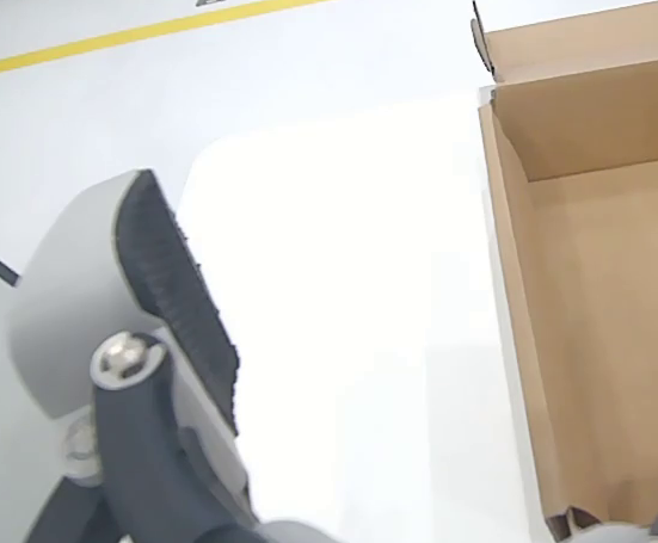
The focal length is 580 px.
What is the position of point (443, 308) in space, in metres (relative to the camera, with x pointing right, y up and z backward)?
(0.064, -0.021, -0.322)

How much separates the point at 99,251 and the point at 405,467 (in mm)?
222

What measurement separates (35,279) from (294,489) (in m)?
0.23

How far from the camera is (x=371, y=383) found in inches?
12.25

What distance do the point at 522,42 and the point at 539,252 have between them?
0.30 meters

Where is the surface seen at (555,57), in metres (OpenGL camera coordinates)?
(0.205, 0.195, -0.481)

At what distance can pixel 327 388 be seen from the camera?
318 mm

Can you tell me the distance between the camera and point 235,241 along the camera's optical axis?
401 mm

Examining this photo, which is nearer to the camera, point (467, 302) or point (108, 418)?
point (108, 418)

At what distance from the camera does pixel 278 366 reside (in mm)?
336

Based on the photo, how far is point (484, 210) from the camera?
1.156 ft

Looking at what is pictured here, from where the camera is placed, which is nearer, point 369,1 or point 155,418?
point 155,418

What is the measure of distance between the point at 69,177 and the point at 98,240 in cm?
186.8

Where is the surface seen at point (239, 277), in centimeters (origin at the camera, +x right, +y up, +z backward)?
(-5.5, -0.3, -38.3)

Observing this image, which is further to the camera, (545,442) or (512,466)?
(512,466)

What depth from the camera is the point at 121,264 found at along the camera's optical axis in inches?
3.63

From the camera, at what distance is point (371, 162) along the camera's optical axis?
0.41 metres

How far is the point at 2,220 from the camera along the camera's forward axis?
178.1 centimetres

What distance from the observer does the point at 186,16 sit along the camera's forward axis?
7.130 feet

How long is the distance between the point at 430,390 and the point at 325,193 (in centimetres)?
16.5

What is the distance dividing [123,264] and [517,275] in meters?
0.17

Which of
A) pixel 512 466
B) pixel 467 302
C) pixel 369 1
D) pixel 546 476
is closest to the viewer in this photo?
pixel 546 476

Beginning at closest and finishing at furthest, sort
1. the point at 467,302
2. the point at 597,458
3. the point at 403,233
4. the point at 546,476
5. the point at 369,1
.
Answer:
1. the point at 546,476
2. the point at 597,458
3. the point at 467,302
4. the point at 403,233
5. the point at 369,1
